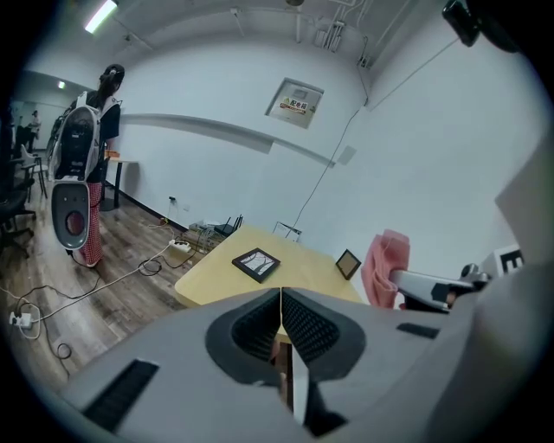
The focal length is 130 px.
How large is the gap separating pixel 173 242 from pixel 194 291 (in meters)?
1.220

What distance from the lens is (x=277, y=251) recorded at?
586 mm

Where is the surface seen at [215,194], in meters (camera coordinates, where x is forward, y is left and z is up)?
(1.410, 0.731, 0.320)

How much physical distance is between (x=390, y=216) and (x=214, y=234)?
1365 mm

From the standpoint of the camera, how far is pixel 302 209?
1318 millimetres

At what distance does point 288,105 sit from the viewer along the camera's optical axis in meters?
1.088

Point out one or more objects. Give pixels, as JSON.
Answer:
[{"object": "backpack", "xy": [81, 164]}]

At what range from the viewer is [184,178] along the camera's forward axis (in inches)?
54.85

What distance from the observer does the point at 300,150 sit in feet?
3.944

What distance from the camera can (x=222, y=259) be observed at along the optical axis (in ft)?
1.248

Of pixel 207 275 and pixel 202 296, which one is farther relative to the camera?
pixel 207 275

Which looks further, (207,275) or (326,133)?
(326,133)

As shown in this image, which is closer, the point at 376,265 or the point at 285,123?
the point at 376,265

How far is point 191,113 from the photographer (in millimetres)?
1124

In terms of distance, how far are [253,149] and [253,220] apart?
0.779m

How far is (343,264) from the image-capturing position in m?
0.637

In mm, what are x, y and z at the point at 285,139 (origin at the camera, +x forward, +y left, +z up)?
(1149, -67, 801)

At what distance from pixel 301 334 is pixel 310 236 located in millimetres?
1317
